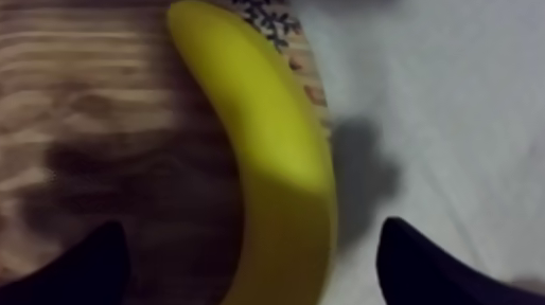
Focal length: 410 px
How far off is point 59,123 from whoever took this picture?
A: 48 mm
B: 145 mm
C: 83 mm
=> B
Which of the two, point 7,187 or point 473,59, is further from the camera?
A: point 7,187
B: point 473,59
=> B
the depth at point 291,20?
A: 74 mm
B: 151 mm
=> B
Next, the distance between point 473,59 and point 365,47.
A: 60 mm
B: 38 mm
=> A
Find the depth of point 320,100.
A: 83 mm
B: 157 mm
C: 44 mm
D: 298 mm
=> B
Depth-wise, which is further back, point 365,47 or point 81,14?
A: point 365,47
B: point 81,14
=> A
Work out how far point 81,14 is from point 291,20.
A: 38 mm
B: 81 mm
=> B
